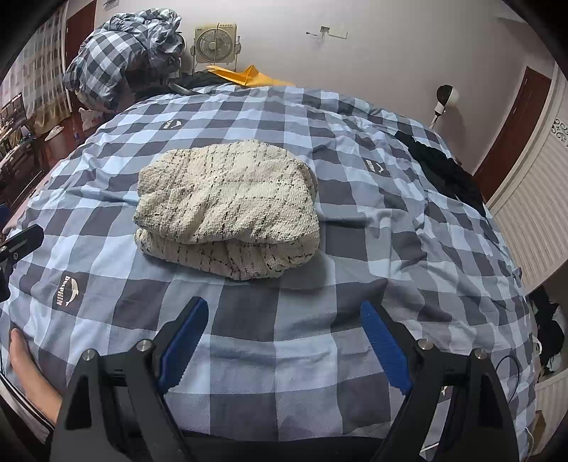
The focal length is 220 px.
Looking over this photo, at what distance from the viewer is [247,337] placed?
24.7cm

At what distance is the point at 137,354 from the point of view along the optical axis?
0.200 ft

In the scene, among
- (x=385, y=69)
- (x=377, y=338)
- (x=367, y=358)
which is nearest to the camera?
(x=377, y=338)

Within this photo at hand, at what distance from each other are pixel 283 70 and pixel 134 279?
2138 millimetres

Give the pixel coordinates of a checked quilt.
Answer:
(124, 53)

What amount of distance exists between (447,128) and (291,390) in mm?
2769

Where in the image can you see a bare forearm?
(30, 380)

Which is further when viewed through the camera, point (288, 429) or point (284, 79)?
point (284, 79)

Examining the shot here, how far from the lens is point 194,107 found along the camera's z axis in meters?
0.641

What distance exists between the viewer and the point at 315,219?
0.251 m

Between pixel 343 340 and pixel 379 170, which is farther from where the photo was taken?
pixel 379 170

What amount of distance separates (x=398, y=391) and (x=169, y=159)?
0.474 metres

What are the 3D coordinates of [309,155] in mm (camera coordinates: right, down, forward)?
(63, -214, 513)

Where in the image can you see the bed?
[355, 249]

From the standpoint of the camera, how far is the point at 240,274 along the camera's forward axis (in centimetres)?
28.5

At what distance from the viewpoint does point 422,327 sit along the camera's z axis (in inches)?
11.04

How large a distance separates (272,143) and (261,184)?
13.15 inches

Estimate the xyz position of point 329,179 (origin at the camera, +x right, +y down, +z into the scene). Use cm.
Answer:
(10.0, -13.8, 46.4)

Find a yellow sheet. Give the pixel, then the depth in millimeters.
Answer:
(245,75), 758 millimeters

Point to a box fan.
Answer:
[215, 44]

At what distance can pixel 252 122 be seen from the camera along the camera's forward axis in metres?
0.591

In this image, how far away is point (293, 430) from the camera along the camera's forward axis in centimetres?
18.1
